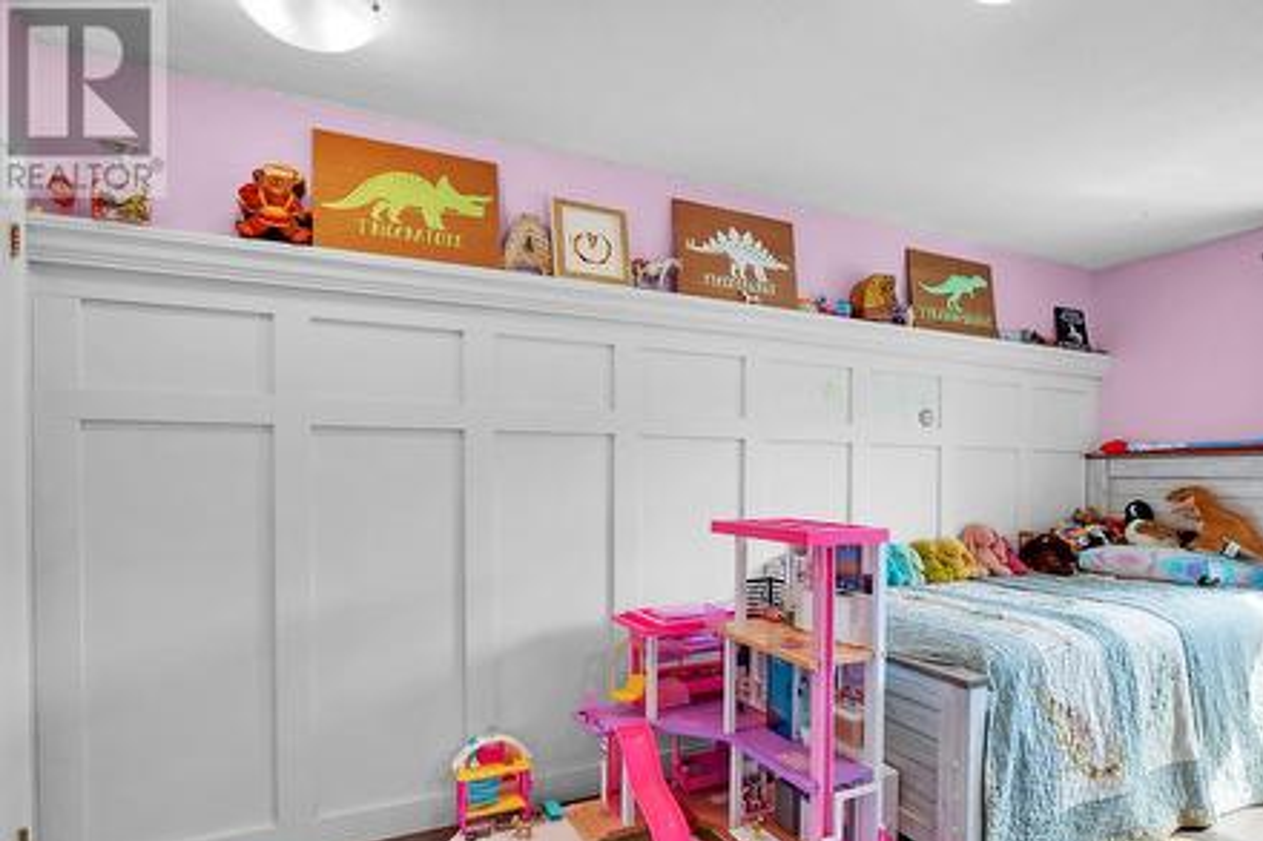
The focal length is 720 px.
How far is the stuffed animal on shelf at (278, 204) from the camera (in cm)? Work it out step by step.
Edges: (274, 163), (274, 241)
Real size ≈ 26.5 cm
Size in pixels = 241 - 163 = 78 px
Distance = focal length * real size / size in pixels = 720 * 26.5 / 78 = 244.6 cm
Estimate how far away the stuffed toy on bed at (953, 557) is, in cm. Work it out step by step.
Edges: (910, 543), (987, 573)
Real size ≈ 42.8 cm
Size in pixels = sqrt((987 - 910)^2 + (573 - 543)^2) = 83 px
Distance = focal length * real size / size in pixels = 720 * 42.8 / 83 = 371.3 cm
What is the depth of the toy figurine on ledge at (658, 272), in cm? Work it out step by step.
Edges: (631, 273), (680, 273)
Real size ≈ 21.2 cm
Size in pixels = 680 - 631 = 49 px
Distance = focal length * real size / size in pixels = 720 * 21.2 / 49 = 311.5 cm
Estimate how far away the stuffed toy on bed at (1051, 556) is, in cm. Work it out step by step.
Edges: (1019, 555), (1076, 555)
Real size ≈ 32.4 cm
Size in pixels = 1076 - 1019 = 57 px
Distance = focal length * real size / size in pixels = 720 * 32.4 / 57 = 409.3 cm
